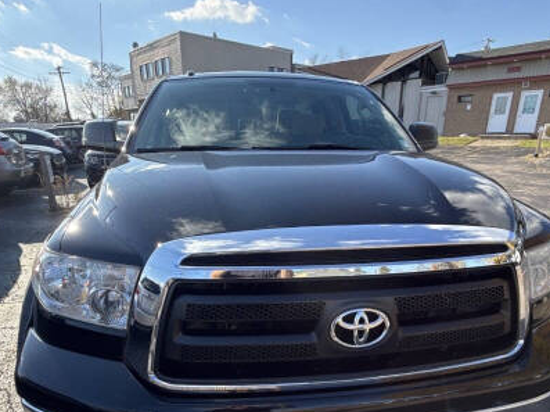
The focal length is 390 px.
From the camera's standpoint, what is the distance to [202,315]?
1091 millimetres

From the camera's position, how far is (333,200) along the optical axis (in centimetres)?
134

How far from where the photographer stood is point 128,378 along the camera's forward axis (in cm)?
106

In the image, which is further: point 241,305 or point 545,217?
point 545,217

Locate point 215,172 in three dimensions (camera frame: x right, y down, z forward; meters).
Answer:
(-0.25, -0.13, 1.66)

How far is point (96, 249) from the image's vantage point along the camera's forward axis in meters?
1.22

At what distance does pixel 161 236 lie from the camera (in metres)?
1.17

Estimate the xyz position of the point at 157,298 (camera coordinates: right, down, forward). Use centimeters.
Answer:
(-34, 27, 108)

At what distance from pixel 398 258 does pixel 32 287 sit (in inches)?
48.3

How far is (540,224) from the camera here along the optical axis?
5.09 feet

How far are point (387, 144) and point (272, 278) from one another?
161 cm

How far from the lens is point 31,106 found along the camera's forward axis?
193 ft

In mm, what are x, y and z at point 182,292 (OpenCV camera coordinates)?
(-268, 250, 1094)

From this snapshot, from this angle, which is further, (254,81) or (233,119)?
(254,81)

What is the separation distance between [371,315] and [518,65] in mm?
25698

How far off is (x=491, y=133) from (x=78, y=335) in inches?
1021

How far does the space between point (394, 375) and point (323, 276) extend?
15.6 inches

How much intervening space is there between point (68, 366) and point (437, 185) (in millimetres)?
1445

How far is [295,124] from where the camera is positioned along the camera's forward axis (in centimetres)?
250

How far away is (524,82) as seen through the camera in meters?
21.7

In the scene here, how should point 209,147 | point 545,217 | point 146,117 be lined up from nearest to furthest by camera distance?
point 545,217 < point 209,147 < point 146,117

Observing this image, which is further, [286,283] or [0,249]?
[0,249]

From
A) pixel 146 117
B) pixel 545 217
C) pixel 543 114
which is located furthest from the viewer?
pixel 543 114
